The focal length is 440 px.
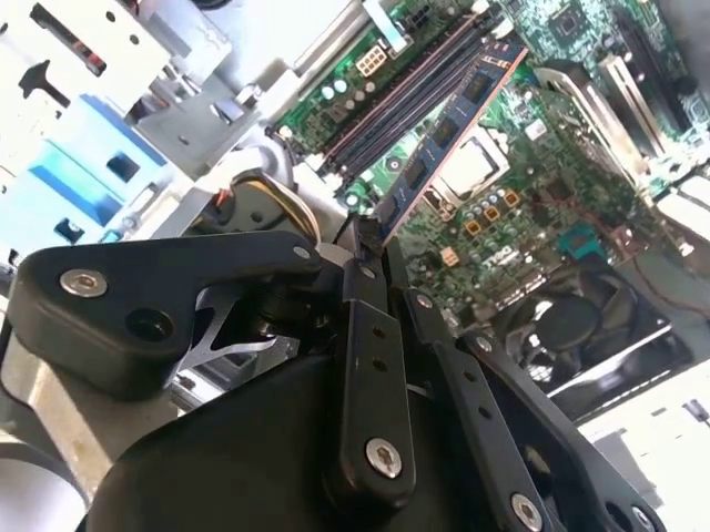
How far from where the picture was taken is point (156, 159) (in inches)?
7.18

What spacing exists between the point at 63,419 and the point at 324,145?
0.287 meters

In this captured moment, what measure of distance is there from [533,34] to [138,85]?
254 millimetres

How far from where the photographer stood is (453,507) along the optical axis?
68 millimetres

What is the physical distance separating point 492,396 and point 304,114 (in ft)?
0.904

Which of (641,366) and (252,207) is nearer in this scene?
(641,366)

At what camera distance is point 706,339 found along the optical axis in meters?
0.241

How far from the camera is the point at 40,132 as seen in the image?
18.2 cm

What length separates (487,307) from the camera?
0.375m

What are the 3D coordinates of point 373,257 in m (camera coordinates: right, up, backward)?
(0.006, 0.002, -0.138)

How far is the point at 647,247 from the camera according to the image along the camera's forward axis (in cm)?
32.6

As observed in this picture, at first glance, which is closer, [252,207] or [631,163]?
[631,163]

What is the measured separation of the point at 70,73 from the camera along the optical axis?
0.171 meters

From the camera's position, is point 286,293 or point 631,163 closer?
point 286,293

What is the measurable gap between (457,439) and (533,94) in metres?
0.296

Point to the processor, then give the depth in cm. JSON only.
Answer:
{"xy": [472, 166], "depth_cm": 33.2}

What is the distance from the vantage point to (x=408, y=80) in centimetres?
29.7

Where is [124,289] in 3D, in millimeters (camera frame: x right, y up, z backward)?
(-38, -4, -73)
